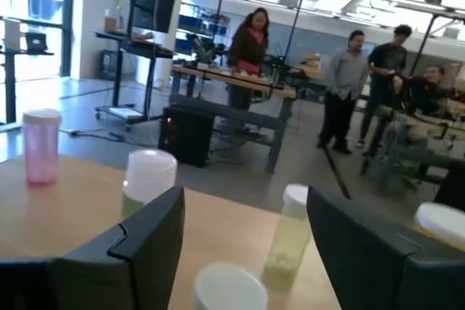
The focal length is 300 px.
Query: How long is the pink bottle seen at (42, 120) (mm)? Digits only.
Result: 61
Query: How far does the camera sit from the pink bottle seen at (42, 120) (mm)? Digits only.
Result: 229
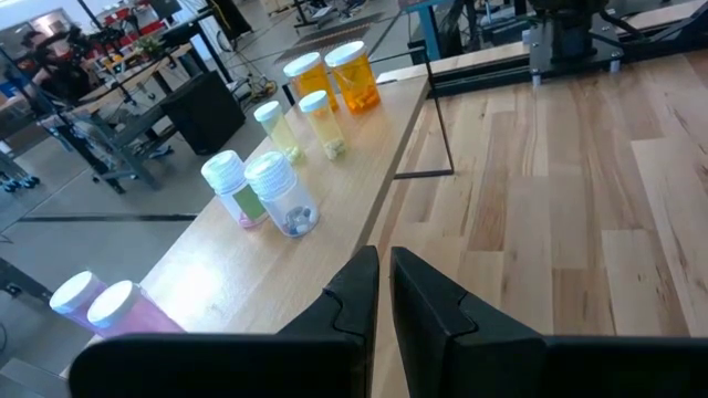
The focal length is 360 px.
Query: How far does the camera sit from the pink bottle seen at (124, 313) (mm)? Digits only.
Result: 186
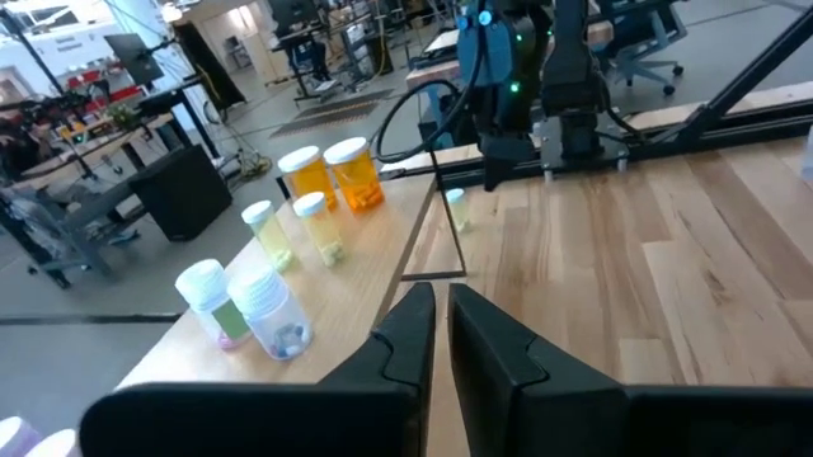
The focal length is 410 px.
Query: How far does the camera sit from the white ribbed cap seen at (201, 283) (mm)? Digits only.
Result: 280
